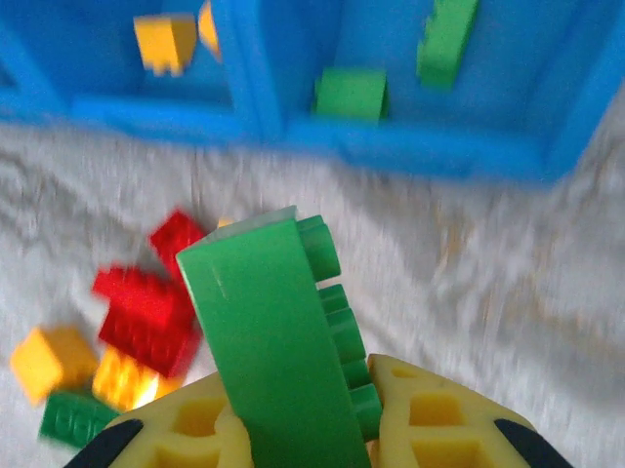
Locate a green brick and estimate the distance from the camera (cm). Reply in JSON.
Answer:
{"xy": [273, 331], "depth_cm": 6.0}

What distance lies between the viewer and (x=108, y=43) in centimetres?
26.5

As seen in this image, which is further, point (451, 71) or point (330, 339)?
point (451, 71)

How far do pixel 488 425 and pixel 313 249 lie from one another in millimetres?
40

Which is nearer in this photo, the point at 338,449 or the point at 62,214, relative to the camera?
the point at 338,449

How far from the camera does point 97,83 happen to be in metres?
0.262

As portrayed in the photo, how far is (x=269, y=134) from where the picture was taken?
208 mm

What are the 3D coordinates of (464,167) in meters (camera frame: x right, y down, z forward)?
(0.077, -0.034, 0.193)

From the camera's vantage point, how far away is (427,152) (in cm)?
18.8

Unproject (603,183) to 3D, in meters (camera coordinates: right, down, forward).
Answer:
(0.164, -0.029, 0.215)

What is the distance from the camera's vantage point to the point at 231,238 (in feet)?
0.191

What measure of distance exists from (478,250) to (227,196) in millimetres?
170

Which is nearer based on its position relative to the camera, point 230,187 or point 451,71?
point 451,71

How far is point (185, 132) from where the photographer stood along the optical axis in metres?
0.237

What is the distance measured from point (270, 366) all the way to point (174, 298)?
19.9cm

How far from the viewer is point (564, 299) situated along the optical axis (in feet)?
0.692

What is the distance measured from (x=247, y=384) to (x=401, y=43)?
0.254 meters

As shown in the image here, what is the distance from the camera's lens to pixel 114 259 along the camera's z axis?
0.289 metres
